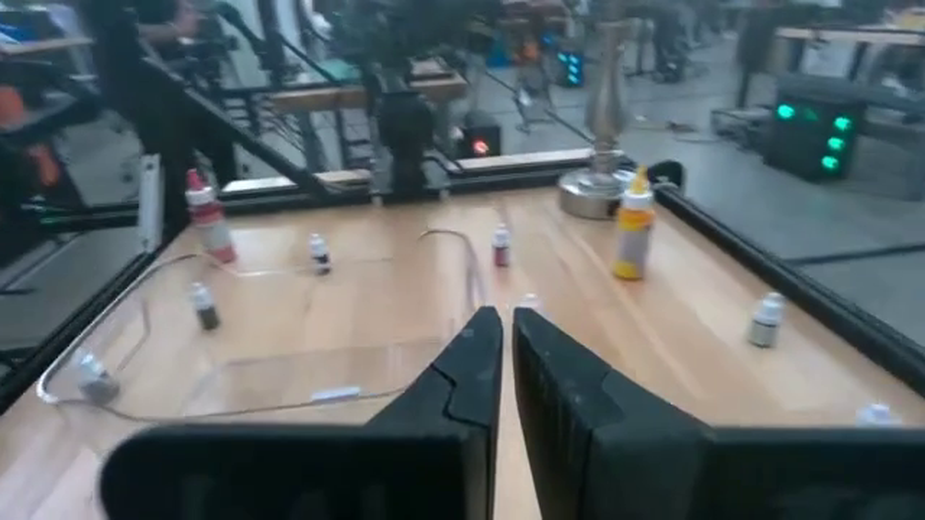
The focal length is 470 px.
- How much do the fingers need to go left or right to get in line with the yellow bottle seen at (638, 214), in inches?
= right by 6.5
- how far forward along the gripper's pointing direction is the yellow bottle seen at (638, 214) relative to the finger tips
Use inches. Just the number.
= 14.1
